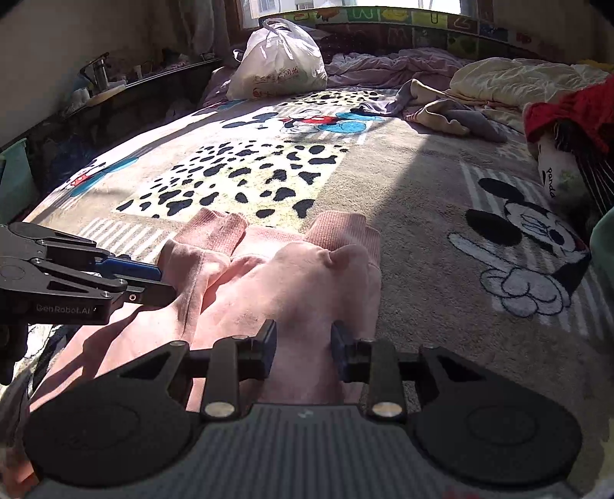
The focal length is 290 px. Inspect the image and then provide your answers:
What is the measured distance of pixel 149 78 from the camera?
1.11 m

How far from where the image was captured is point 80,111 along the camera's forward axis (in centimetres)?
95.9

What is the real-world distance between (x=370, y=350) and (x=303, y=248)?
0.399 feet

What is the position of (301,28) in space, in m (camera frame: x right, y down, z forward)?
(-0.009, -0.912, 0.861)

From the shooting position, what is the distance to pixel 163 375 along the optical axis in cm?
6.5

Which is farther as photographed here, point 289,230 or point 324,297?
point 289,230

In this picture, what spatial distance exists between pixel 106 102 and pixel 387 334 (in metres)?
1.49

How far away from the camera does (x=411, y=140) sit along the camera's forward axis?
0.45 metres

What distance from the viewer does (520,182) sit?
32.7 cm

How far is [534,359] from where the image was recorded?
14.5cm

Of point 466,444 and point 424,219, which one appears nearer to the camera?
point 466,444

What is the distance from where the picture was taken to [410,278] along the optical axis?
0.22 metres

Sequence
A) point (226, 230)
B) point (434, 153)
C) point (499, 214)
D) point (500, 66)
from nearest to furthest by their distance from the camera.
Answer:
1. point (226, 230)
2. point (499, 214)
3. point (434, 153)
4. point (500, 66)

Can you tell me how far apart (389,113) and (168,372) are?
2.310 feet

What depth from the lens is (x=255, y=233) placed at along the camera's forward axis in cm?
26.3

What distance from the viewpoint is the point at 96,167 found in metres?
0.60

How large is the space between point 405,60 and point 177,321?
1199mm

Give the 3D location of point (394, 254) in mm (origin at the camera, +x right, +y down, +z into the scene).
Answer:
(79, -4, 240)

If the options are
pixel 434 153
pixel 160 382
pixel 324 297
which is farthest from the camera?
pixel 434 153

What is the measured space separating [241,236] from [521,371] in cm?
25.4

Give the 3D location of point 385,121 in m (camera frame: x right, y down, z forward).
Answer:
(0.177, -0.297, 0.550)

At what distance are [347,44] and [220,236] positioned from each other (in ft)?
4.40

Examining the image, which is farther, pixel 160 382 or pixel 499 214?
pixel 499 214
